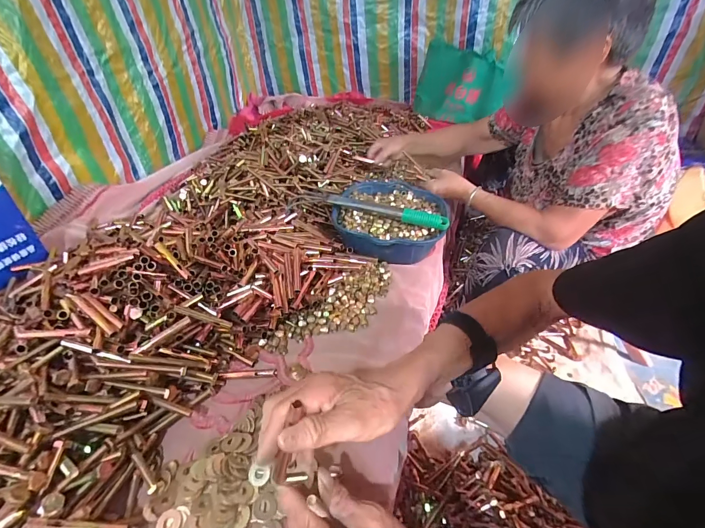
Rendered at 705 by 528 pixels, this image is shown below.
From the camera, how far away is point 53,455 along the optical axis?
36.9 cm

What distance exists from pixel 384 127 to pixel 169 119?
729mm

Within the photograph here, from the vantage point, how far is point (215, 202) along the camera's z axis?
2.807 feet

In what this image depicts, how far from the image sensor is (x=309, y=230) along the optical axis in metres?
0.662

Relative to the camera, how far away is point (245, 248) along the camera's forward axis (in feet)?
2.019

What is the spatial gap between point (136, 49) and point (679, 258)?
1284 millimetres

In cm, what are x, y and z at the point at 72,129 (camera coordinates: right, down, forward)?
(-73.0, -35.1, 86.7)

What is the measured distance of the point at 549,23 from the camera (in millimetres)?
625

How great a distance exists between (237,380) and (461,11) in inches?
56.80

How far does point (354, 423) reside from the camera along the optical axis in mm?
294

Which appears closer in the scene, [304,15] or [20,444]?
[20,444]

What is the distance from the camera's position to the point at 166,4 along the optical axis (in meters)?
1.031

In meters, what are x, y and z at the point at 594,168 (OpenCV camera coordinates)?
(0.455, -0.179, 0.647)

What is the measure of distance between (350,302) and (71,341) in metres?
0.392

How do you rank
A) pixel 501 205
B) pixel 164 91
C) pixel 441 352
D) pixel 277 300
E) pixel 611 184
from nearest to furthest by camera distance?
pixel 441 352 → pixel 277 300 → pixel 611 184 → pixel 501 205 → pixel 164 91

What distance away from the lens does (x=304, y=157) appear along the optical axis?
84.9cm

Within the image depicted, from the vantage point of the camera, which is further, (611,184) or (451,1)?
(451,1)

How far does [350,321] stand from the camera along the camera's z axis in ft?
1.859

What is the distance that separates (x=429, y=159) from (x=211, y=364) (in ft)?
2.924

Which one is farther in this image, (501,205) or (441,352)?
(501,205)

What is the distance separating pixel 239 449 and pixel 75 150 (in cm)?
93.0

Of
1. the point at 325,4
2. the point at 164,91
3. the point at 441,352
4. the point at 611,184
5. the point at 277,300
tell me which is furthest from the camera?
the point at 325,4

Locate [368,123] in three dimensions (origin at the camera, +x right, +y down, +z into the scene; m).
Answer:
(0.056, -0.495, 1.189)
